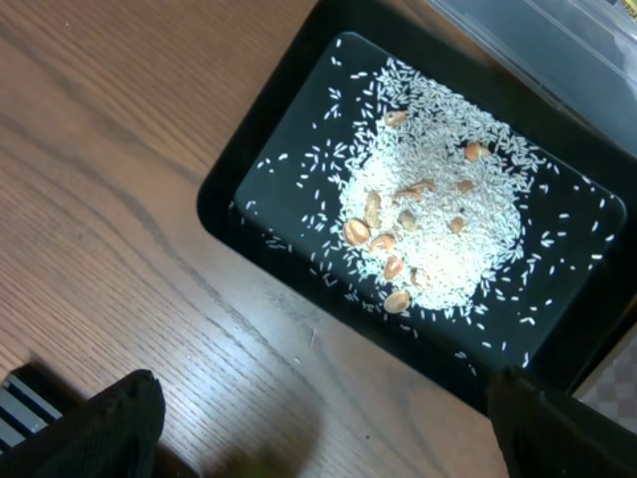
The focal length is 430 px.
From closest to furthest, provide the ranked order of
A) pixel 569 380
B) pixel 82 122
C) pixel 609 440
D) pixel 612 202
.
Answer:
pixel 609 440 < pixel 569 380 < pixel 612 202 < pixel 82 122

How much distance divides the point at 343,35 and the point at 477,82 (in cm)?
10.3

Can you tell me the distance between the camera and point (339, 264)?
0.318 meters

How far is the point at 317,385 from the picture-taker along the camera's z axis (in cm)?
32.6

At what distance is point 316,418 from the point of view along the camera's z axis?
32.6 centimetres

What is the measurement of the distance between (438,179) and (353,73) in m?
0.100

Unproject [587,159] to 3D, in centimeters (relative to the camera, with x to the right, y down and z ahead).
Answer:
(18.4, -5.4, 29.3)

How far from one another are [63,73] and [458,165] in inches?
12.29

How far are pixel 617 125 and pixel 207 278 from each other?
313 mm

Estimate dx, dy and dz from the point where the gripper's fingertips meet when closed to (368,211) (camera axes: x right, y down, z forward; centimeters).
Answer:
(3.7, -5.4, 22.0)

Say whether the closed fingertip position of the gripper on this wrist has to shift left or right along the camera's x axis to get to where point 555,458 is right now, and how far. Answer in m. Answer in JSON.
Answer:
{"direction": "right", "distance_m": 0.037}

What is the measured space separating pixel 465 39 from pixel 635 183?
0.498 ft

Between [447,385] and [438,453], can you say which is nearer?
[447,385]

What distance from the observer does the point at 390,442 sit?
1.057ft

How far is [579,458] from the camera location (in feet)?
0.200

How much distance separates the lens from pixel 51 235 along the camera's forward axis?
340mm

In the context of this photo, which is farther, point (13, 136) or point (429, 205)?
point (13, 136)

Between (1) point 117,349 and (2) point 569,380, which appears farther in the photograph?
(1) point 117,349

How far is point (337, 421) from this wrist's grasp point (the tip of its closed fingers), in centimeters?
25.3

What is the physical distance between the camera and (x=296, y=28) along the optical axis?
1.056 ft

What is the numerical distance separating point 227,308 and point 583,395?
0.874ft

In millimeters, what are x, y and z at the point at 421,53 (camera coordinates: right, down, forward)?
(72, -130, 301)

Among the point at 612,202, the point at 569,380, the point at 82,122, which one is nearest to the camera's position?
the point at 569,380

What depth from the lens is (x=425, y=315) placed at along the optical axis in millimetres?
313

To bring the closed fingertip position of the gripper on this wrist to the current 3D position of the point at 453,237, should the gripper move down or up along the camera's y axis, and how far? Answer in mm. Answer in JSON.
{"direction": "up", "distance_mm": 35}

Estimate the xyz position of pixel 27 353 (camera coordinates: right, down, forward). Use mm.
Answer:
(-235, 93, 345)

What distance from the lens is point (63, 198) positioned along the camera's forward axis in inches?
13.32
